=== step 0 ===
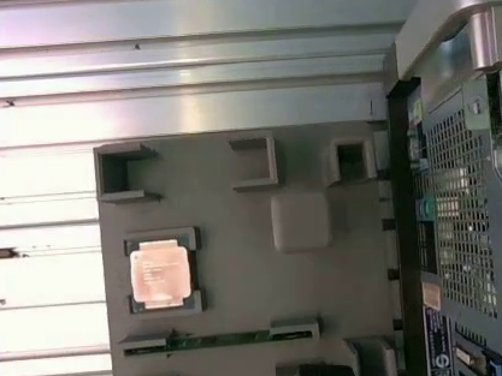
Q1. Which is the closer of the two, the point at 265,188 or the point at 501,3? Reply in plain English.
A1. Of the point at 501,3 and the point at 265,188, the one nearer the lens is the point at 501,3.

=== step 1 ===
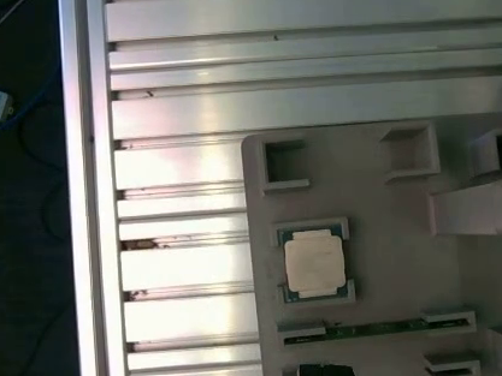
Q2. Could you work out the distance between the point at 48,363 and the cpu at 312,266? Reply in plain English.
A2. Taking depth into account, the point at 48,363 and the cpu at 312,266 are 41.6 inches apart.

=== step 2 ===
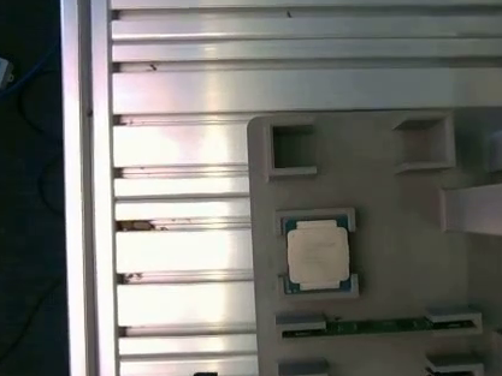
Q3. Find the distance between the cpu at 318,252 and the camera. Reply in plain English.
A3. Looking through the camera, the cpu at 318,252 is about 13.1 inches away.

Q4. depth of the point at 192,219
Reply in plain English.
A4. The range from the camera to the point at 192,219 is 14.2 inches.

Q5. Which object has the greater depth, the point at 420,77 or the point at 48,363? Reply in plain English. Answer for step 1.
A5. Between the point at 48,363 and the point at 420,77, the one that lies farther from the camera is the point at 48,363.

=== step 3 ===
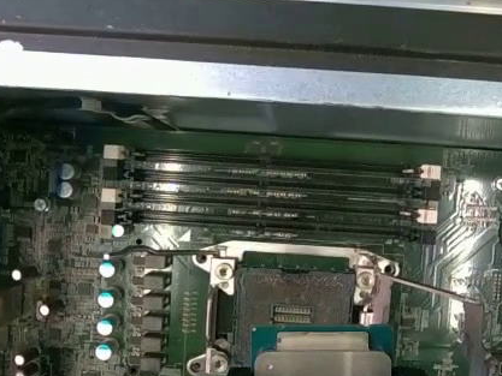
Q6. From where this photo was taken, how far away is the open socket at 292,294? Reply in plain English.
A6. In camera coordinates, the open socket at 292,294 has a depth of 9.3 inches.

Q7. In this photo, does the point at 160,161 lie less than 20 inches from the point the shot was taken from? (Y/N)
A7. Y.

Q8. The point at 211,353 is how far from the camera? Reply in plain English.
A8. In this image, the depth of the point at 211,353 is roughly 9.4 inches.

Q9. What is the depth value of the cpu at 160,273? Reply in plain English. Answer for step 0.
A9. The estimated depth of the cpu at 160,273 from the camera is 14.0 inches.

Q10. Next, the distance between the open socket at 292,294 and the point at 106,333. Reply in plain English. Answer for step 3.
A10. A straight line from the open socket at 292,294 to the point at 106,333 would be 3.7 inches long.

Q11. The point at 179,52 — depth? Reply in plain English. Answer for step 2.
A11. From the lens, the point at 179,52 is about 14.4 inches away.

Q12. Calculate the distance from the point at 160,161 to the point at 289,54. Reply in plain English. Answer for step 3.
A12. The distance separating the point at 160,161 and the point at 289,54 is roughly 6.4 inches.

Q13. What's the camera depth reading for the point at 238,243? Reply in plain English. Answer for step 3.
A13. The z-distance from the camera to the point at 238,243 is 9.4 inches.

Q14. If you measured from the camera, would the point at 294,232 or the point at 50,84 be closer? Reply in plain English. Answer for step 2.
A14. In the comparison between the point at 294,232 and the point at 50,84, the closer to the camera is the point at 294,232.

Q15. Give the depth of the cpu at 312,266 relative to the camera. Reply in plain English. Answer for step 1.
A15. In camera coordinates, the cpu at 312,266 has a depth of 13.7 inches.

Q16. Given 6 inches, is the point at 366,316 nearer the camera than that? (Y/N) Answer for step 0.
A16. N.

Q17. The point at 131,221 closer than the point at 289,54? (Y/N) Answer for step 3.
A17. N.

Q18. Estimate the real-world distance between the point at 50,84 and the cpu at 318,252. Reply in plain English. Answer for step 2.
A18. From the point at 50,84 to the cpu at 318,252 it is 41.6 inches.

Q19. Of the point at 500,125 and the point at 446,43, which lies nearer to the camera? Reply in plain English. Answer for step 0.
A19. Between the point at 500,125 and the point at 446,43, the one more in the foreground is the point at 500,125.

